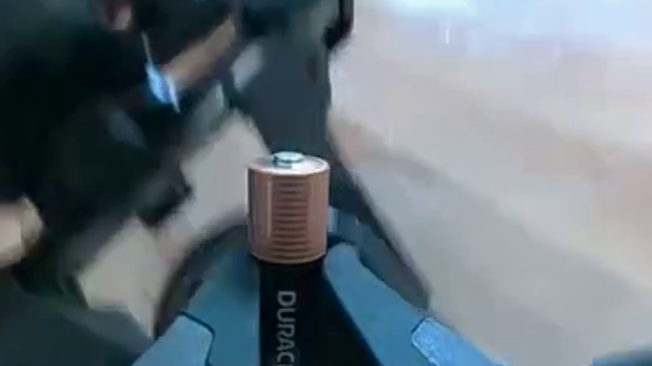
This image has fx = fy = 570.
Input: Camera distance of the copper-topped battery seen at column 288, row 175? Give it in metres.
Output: Somewhere near 0.093 metres.
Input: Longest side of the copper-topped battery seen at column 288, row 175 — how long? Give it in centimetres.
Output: I make the copper-topped battery seen at column 288, row 175 about 1.9 centimetres.
